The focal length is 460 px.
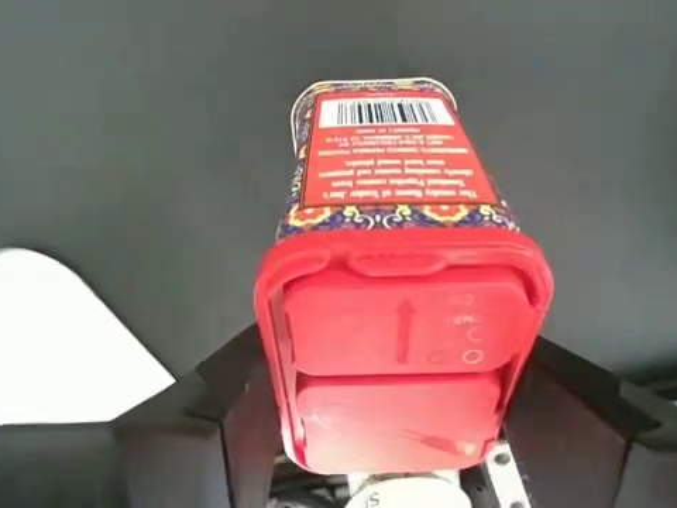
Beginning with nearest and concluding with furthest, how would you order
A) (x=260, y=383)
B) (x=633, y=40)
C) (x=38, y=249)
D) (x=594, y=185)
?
1. (x=260, y=383)
2. (x=633, y=40)
3. (x=594, y=185)
4. (x=38, y=249)

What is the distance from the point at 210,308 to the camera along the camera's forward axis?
0.237 meters

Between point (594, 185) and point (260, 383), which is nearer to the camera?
point (260, 383)

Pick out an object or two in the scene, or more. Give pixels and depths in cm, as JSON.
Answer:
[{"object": "pink spice tin", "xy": [398, 282], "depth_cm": 7.1}]

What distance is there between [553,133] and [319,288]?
0.511 feet

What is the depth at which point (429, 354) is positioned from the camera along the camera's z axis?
7.9 cm

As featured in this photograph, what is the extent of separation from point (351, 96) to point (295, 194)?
4.4 centimetres

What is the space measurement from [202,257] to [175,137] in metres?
0.058

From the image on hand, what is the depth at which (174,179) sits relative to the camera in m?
0.199

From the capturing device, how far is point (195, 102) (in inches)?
7.14

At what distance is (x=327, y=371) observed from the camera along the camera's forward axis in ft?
0.266

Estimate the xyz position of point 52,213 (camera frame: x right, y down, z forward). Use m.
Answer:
(-0.128, -0.018, 0.210)

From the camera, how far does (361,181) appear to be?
8.3 cm

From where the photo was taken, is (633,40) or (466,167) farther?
(633,40)

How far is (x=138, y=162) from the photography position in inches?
7.69

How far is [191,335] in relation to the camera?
0.247 meters

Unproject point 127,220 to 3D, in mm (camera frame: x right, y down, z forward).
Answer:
(-95, -15, 211)

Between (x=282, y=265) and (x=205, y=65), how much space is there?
0.133m
